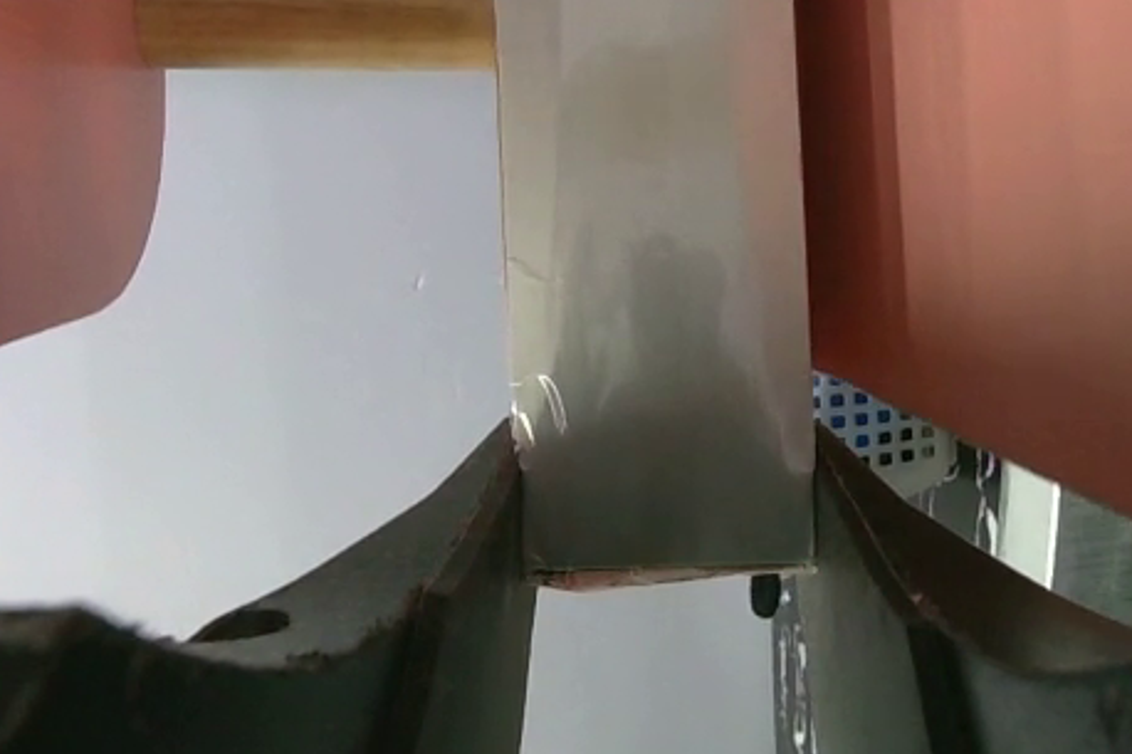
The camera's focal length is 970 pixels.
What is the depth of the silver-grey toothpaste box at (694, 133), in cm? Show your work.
True size ≈ 3.7 cm
Endpoints: (504, 141), (798, 129)
Size in the image = √((798 − 504)² + (141 − 129)²) = 294 px
Distance from the camera = focal length × true size / size in the image = 970 × 3.7 / 294 = 12.2 cm
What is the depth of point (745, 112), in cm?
12.3
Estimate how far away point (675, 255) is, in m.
0.121
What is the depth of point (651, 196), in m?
0.122
